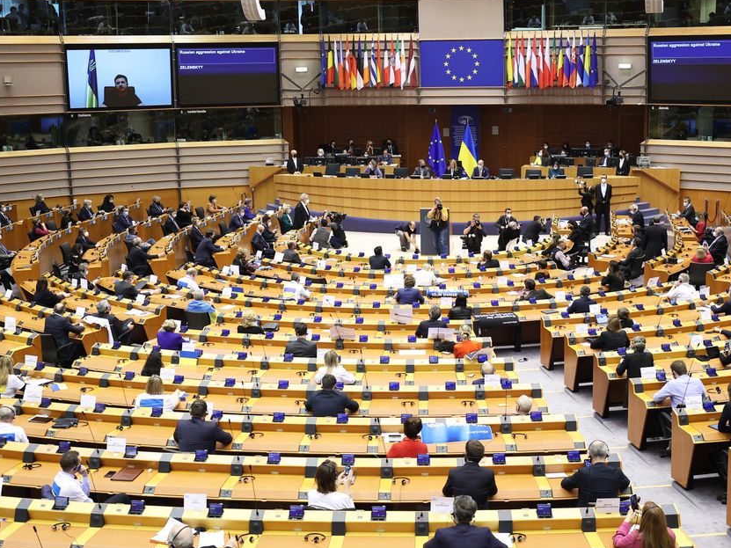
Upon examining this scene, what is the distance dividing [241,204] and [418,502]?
24.2 metres

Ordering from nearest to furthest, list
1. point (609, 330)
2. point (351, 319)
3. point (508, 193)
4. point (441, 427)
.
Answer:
point (441, 427)
point (609, 330)
point (351, 319)
point (508, 193)

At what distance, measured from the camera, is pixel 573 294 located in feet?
67.2

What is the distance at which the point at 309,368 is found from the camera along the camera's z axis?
14.9 meters

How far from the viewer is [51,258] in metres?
26.7

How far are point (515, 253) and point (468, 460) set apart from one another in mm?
14854

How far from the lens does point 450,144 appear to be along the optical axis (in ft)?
127

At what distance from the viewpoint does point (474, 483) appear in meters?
9.86

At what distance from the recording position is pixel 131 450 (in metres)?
11.4

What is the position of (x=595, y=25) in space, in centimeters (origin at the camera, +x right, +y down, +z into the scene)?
(832, -901, 3488)

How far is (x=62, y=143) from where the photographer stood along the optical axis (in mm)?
35191

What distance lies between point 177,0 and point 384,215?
11237 millimetres

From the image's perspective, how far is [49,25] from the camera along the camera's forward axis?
34.2 m

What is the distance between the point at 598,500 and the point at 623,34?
27808mm

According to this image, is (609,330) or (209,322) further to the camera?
(209,322)

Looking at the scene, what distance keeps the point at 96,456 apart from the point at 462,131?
28.9 meters

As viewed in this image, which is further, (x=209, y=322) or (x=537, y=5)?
(x=537, y=5)

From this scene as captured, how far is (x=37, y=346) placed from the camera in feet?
55.6

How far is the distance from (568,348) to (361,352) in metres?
3.62

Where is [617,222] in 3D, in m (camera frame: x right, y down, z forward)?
(7.54, -1.52, 28.59)

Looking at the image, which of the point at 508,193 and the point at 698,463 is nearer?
the point at 698,463

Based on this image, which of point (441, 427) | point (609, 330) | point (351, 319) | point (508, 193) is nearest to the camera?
point (441, 427)

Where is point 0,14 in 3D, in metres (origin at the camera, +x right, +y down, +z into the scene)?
(-12.36, -8.79, 33.40)
